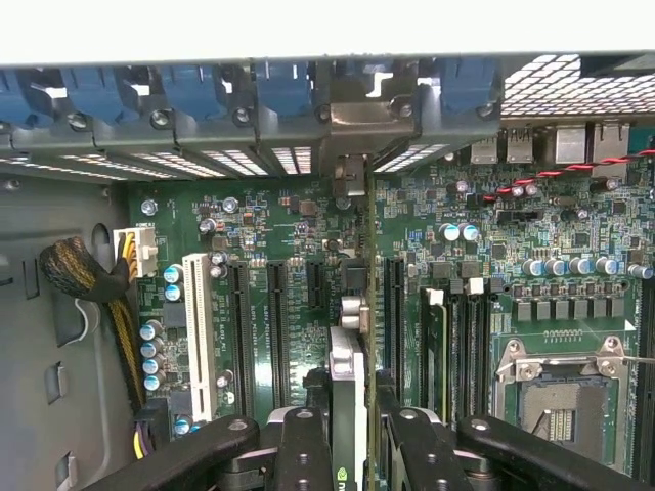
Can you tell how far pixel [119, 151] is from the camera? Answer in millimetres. 110 millimeters.
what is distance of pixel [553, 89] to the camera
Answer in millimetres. 134 millimeters.
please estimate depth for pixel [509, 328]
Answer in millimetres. 221 millimeters.
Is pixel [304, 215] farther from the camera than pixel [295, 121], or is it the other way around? Pixel [304, 215].
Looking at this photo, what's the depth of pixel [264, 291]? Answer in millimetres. 215 millimeters.
